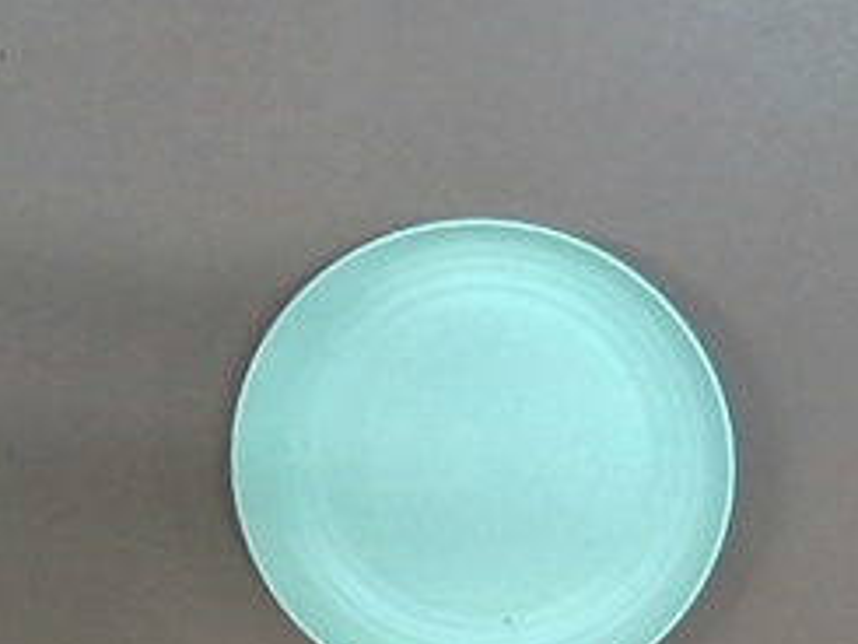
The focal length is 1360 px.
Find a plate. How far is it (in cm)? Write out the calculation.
Position in the image: (481, 418)
Opposite edges: (232, 463), (733, 463)
Apparent size = 733 - 232 = 501 px
True size ~ 22.3 cm
Distance = focal length * true size / apparent size = 1360 * 22.3 / 501 = 60.5 cm
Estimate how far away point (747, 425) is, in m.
0.622
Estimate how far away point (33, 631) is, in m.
0.648
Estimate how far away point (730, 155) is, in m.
0.598
